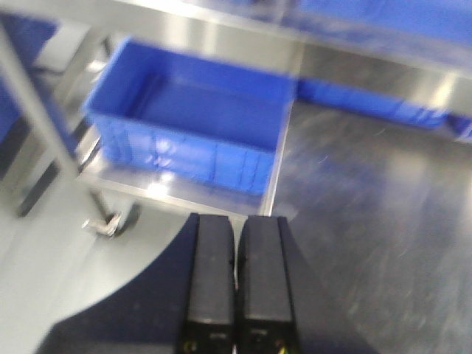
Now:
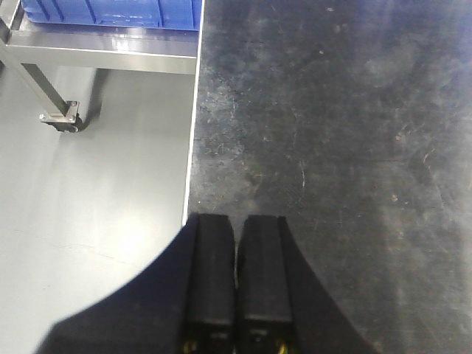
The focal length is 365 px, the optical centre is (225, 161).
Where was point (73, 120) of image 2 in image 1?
[112, 231]
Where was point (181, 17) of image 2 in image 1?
[229, 175]
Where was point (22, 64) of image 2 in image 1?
[85, 188]
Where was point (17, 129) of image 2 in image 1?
[60, 224]
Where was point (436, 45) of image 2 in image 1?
out of view
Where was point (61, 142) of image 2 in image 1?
[95, 246]
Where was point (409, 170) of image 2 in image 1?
out of view
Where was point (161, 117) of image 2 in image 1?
hidden
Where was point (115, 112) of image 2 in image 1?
[150, 223]
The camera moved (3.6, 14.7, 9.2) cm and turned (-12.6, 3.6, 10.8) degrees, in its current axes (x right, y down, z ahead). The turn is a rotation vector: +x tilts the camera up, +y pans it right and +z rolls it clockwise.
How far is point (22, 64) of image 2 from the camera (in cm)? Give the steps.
In image 1: (85, 188)
Lens distortion: small
Corrected for the turn = (85, 188) rotated by (12.6, -3.6, -10.8) degrees = (58, 136)
Shift in y = 136 - 64 = 72 px
Pixels from centre = 136 - 161 = -25 px
Depth = (focal length * move down - pixels from centre * move ahead) / shift = (365 * 14.7 - (-25) * 9.2) / 72 = (5365.5 - (-230)) / 72 = 5595.5 / 72 = 77.7 cm
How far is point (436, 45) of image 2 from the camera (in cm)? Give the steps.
In image 1: out of view, so can't triangulate
Depth by eye ~ 26.0 cm
